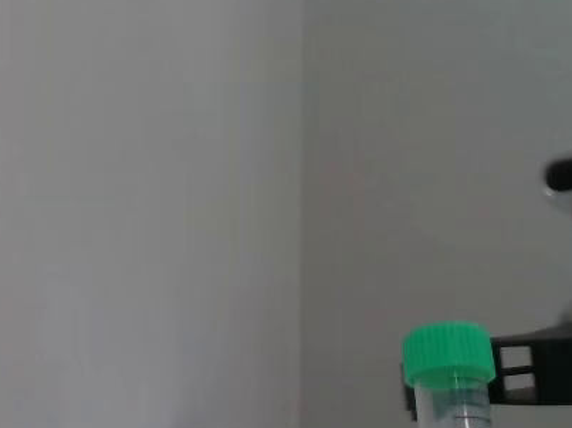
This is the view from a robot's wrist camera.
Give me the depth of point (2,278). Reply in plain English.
Point (2,278) sits 62.0 cm from the camera.

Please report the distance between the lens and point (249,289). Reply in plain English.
Looking through the camera, point (249,289) is about 109.0 cm away.

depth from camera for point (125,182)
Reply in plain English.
Point (125,182) lies at roughly 79.0 cm from the camera.

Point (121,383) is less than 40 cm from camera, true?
No

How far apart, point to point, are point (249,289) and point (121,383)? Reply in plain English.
In the real scene, point (249,289) and point (121,383) are separated by 33.0 cm, point to point.

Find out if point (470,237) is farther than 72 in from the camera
No

